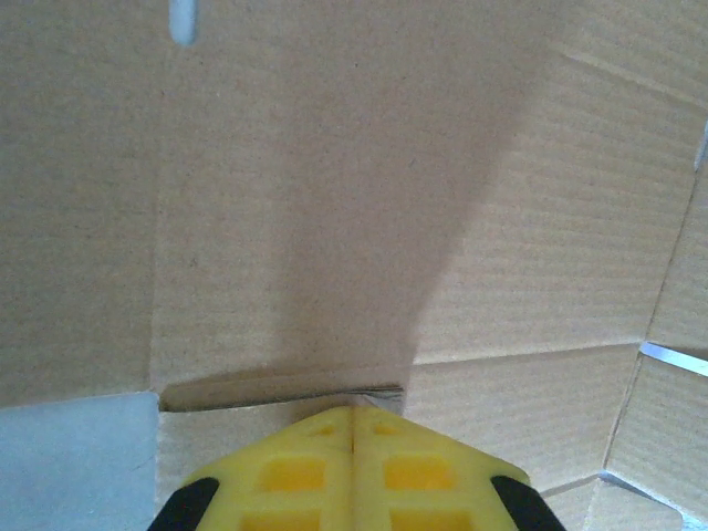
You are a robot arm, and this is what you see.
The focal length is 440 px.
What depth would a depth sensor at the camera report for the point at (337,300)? 3.4 inches.
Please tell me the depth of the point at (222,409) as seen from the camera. 3.1 inches.
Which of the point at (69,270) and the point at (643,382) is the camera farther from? The point at (643,382).
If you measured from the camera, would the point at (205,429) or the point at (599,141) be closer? The point at (205,429).
